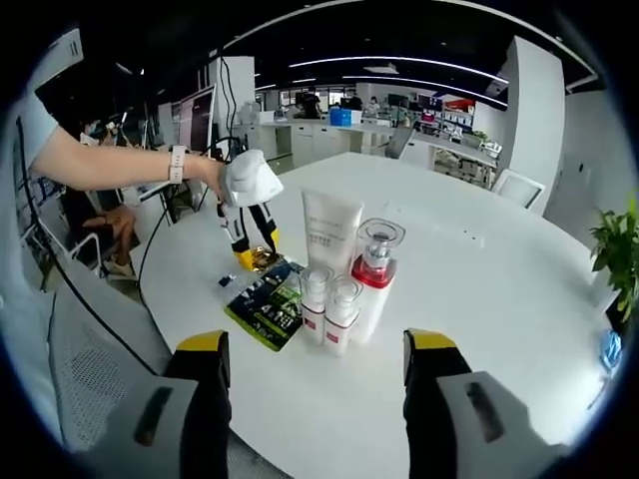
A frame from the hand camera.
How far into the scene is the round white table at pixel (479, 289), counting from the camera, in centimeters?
30.2
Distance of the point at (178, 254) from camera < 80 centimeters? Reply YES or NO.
YES
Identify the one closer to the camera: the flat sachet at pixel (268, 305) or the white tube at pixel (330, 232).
white tube
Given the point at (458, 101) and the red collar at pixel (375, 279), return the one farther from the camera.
point at (458, 101)
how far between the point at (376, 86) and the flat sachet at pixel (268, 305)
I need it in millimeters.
6175
